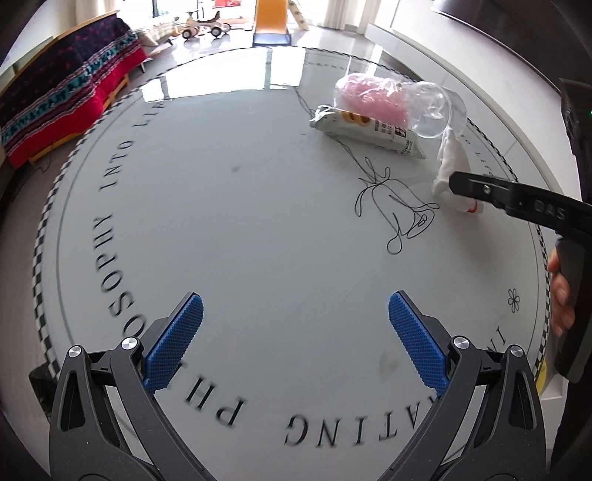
Would the point at column 253, row 323 be more than 57 mm from the camera in this shot? True or false?
true
Now find how far the point at column 231, row 110 is from the point at column 175, row 111. Use mm. Roughly is fine. Leave out the unit.
81
Hey, which is nearer the camera, the point at column 137, row 205 or the point at column 175, row 111?
point at column 137, row 205
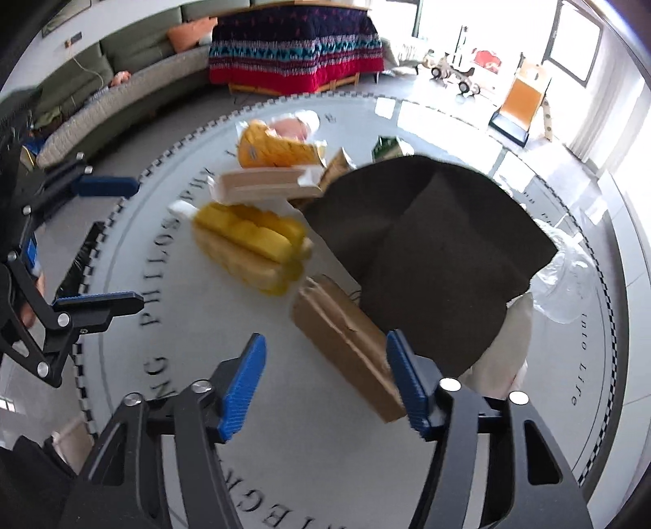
Would the point at column 341, row 252 be more than 100 mm from the camera in this shot? True or false?
true
Now find how far the point at column 431, row 236 is from the point at column 205, row 310. Use mm. Roughly is fine. Leave out the unit.
180
Hey, which is nearer the camera, the point at column 509, row 216 or the point at column 205, row 310?
point at column 509, row 216
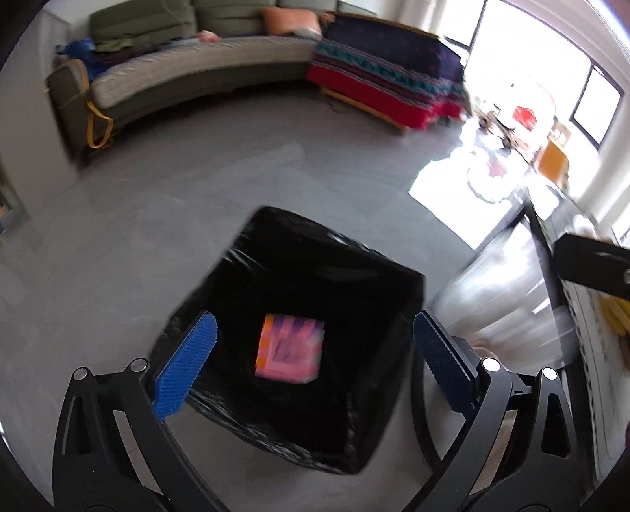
Would the point at column 212, row 71 be more than 500 mm from the camera in this shot? True or false?
true
Now find how far the point at column 212, row 71 is from the point at column 445, row 86. Use mm. Roughly is fine. Leave out the unit.
1439
Hey, which is nearer the camera, the point at column 419, row 440 or the point at column 497, row 164?
point at column 419, row 440
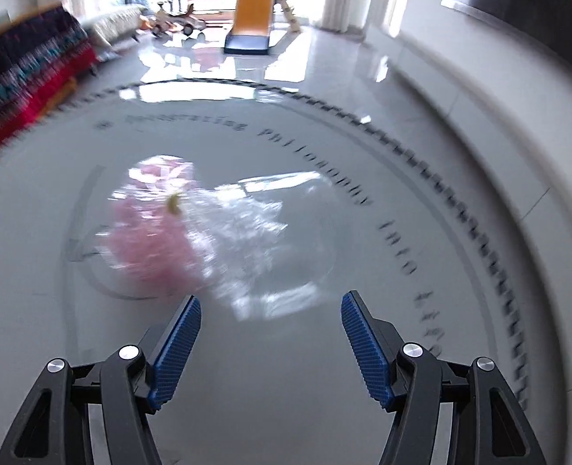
Would the point at column 178, row 49 be more than 3600 mm from the camera in this shot? True or false?
false
Now find how far the point at column 108, row 30 is from the point at column 178, row 49. Use mm. Roughly is fine. Leave out the unit.
644
Hey, which is nearer the camera, the point at column 74, row 393 or the point at column 368, row 31?
point at column 74, row 393
